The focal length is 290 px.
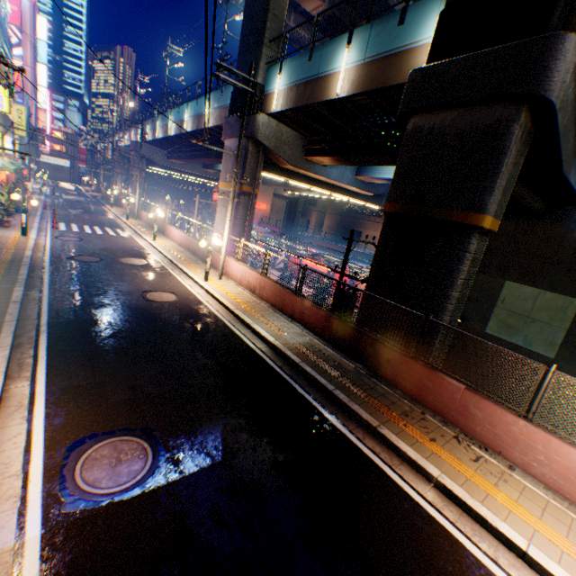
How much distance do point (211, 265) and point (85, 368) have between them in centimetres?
1134

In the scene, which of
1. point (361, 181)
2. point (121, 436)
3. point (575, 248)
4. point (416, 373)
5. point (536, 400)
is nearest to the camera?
point (121, 436)

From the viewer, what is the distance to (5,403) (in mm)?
5180

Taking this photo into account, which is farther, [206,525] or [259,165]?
[259,165]

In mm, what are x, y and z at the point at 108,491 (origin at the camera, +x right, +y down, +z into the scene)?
(-2564, 2911, 4113)

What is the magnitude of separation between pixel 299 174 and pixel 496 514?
68.5ft

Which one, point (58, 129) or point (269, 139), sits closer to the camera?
point (269, 139)

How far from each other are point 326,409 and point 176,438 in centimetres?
340

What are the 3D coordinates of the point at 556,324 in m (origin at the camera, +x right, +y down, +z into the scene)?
(12.83, 1.74, 13.75)

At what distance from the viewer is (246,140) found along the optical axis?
17.6 metres

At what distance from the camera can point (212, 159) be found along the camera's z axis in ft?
102

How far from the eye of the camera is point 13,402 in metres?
5.24

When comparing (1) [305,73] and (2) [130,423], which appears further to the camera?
(1) [305,73]

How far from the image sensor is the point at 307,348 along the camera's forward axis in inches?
368

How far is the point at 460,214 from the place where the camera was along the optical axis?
27.1 ft

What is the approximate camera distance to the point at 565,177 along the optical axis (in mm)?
9500

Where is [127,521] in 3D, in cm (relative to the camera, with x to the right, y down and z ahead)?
(-212, 309, 381)

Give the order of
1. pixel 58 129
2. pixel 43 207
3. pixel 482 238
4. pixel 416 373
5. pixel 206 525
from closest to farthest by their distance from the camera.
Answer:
pixel 206 525, pixel 416 373, pixel 482 238, pixel 43 207, pixel 58 129

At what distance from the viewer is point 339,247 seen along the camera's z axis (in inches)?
1564

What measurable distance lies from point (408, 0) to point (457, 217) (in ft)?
27.0

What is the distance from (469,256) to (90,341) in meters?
10.8

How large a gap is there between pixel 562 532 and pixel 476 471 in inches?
51.0

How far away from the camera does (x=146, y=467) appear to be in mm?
4582
